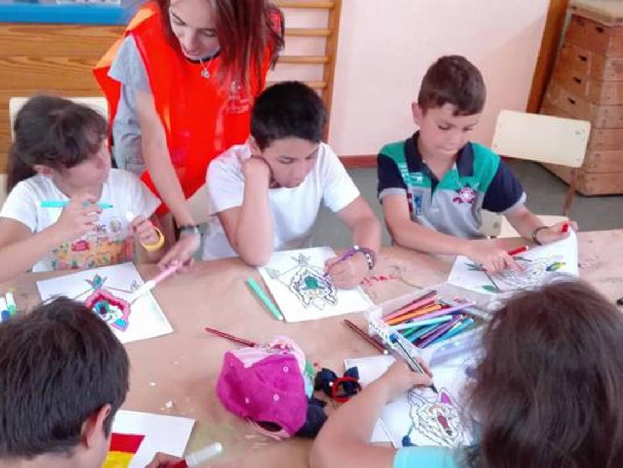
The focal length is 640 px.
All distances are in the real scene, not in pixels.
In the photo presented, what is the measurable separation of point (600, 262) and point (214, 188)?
2.94 ft

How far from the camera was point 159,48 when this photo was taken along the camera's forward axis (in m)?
1.39

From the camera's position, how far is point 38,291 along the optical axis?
1.18 meters

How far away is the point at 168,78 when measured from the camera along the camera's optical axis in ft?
4.68

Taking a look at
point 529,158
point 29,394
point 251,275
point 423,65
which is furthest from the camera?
point 423,65

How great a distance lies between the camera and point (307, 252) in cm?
139

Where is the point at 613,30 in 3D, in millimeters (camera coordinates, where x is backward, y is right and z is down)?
(-3070, 1453, -975)

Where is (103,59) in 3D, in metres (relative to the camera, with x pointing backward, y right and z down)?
(-1.58, -0.52, -0.43)

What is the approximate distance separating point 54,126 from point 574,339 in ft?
3.41

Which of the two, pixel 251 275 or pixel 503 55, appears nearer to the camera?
pixel 251 275

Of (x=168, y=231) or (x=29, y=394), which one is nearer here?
(x=29, y=394)

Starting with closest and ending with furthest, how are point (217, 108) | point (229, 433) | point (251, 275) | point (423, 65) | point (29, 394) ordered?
point (29, 394) → point (229, 433) → point (251, 275) → point (217, 108) → point (423, 65)

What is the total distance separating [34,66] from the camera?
7.83ft

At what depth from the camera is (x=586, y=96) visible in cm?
327

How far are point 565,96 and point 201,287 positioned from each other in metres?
2.84

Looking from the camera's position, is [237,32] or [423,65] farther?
[423,65]

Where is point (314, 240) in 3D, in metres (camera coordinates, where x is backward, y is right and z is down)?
(-2.66, 0.01, 0.03)

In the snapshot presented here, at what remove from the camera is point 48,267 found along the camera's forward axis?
4.52 feet

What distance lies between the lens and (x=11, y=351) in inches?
26.7

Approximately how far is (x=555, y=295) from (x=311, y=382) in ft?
1.40

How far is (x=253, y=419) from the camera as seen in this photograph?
0.91m

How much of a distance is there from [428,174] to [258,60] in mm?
516

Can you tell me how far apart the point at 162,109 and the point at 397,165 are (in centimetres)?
59
